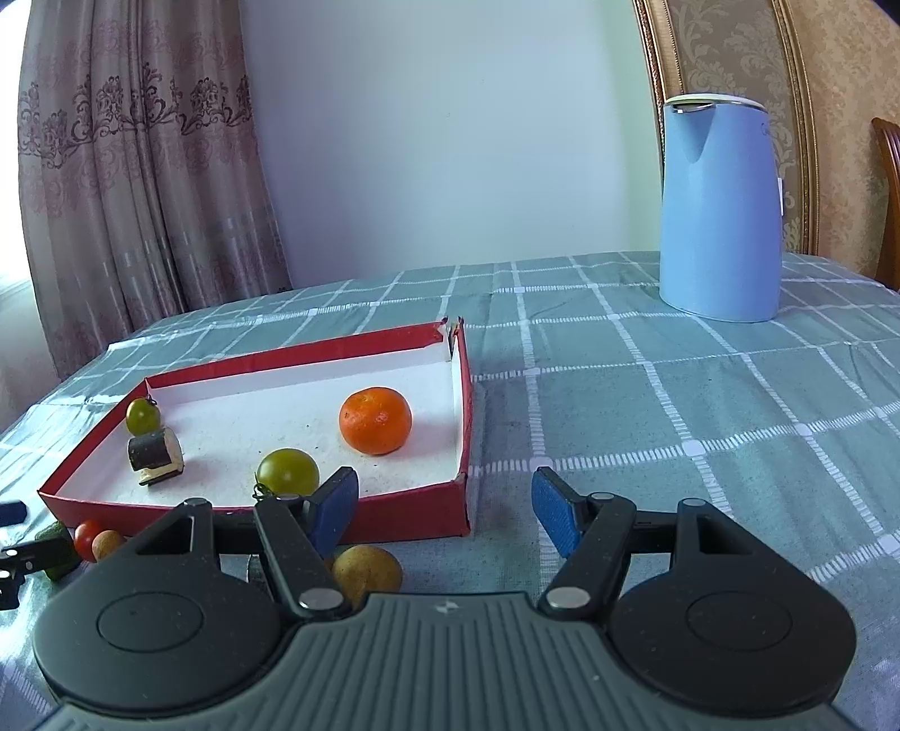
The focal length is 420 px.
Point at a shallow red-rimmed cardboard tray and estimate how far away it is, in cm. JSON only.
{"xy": [232, 409], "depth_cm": 33.1}
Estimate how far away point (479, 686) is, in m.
0.040
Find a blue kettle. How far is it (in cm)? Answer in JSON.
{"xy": [720, 247], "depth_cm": 33.4}
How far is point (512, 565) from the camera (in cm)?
16.9
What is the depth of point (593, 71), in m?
0.780
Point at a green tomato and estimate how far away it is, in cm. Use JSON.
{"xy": [286, 470], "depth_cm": 20.4}
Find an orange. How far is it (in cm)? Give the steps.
Location: (376, 417)
Opposite edges: (340, 432), (409, 410)
Apparent size = √((409 - 340)² + (432 - 410)²) = 72 px
Physical size ≈ 4.4 cm
Distance = focal length × physical size / apparent size = 420 × 4.4 / 72 = 25.7 cm
